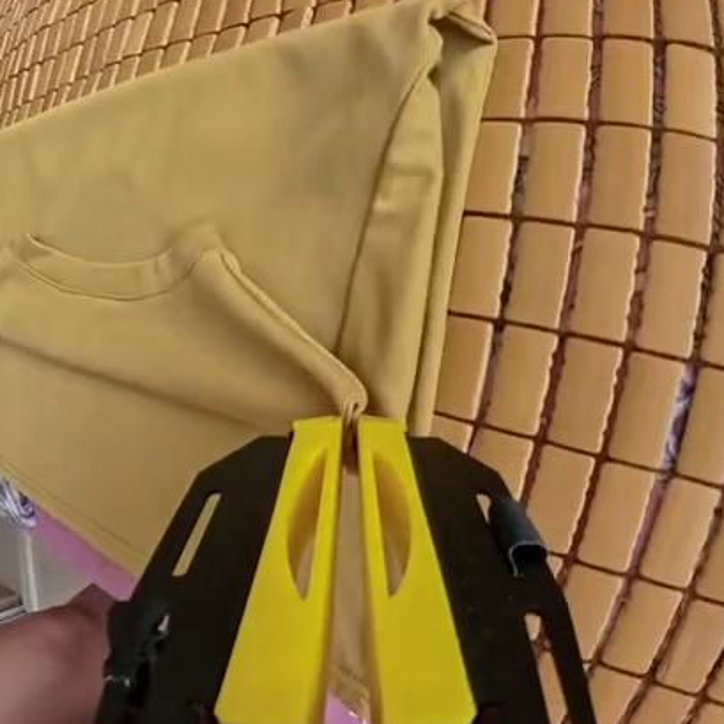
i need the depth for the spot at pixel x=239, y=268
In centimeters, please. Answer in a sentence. From where the picture was taken, the spot at pixel x=239, y=268 is about 23.3 centimeters away.
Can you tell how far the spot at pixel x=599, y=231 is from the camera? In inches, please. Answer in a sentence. The z-distance from the camera to the spot at pixel x=599, y=231 is 6.6 inches.
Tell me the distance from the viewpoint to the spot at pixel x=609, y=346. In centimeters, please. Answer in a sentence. The spot at pixel x=609, y=346 has a depth from the camera of 16.6 centimeters.
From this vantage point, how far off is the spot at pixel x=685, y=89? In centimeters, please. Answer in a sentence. The spot at pixel x=685, y=89 appears at a camera distance of 15.1 centimeters.
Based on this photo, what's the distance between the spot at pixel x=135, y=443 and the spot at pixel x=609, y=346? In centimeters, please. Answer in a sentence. Measured point to point, the spot at pixel x=135, y=443 and the spot at pixel x=609, y=346 are 25.7 centimeters apart.
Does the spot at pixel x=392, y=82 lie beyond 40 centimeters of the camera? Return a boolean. False
